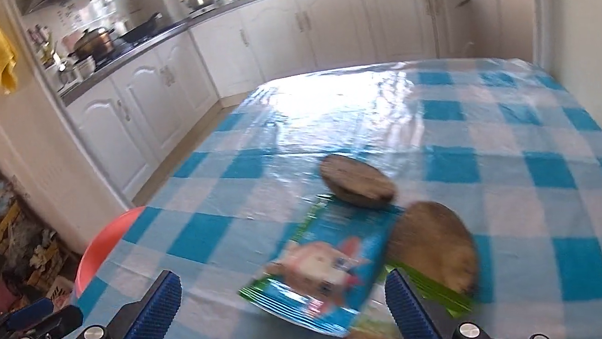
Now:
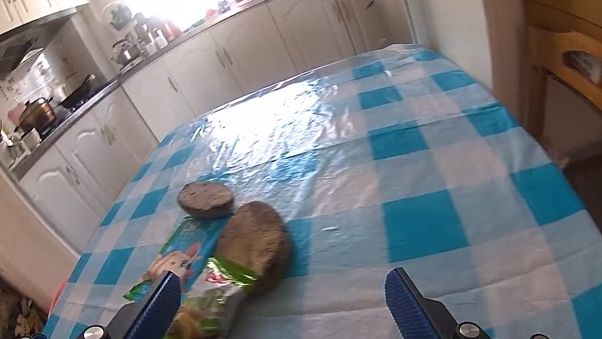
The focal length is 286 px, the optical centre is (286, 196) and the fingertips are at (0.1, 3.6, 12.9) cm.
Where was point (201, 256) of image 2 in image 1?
[369, 260]
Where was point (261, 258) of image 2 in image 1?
[455, 278]
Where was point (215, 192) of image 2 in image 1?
[372, 175]
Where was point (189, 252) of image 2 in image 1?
[343, 248]
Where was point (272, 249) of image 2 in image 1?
[470, 270]
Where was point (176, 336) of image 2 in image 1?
out of view
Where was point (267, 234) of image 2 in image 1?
[458, 249]
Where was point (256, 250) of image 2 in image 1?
[447, 267]
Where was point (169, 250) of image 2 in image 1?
[308, 239]
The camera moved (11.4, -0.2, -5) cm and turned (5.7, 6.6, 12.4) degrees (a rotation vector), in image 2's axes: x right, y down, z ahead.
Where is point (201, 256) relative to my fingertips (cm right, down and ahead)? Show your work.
Same point in image 1: (369, 260)
Lens distortion: small
With the camera's turn undone = (369, 260) rotated by (-5.7, -6.6, -12.4) degrees = (351, 272)
Shift in x = 351 - 201 = 150 px
Pixels from centre = 351 - 286 = 65 px
Depth = (focal length * move right - pixels from centre * move ahead) / shift = (286 * 11.4 - 65 * (-5)) / 150 = (3260.4 - (-325)) / 150 = 3585.4 / 150 = 23.9 cm
Right of the camera: about -7.4 cm
Down from the camera: about 5.2 cm
From the fingertips = (right, down, depth) - fingertips = (-7.4, 5.2, 23.9) - (0.1, 3.6, 12.9) = (-7.5, 1.6, 11.0) cm
Would closing now pinch that exact spot? no
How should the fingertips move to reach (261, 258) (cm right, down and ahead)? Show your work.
Same point in image 1: (455, 278)
Lens distortion: too large to triangulate
Depth by eye: about 20.2 cm
Right of the camera = (x - centre x) * depth / focal length = (261 - 286) * 20.2 / 286 = -1.8 cm
Down from the camera = (y - centre y) * depth / focal length = (258 - 196) * 20.2 / 286 = 4.4 cm
From the fingertips = (right, down, depth) - fingertips = (-1.8, 4.4, 20.2) - (0.1, 3.6, 12.9) = (-1.9, 0.8, 7.3) cm
Would closing now pinch that exact spot? no
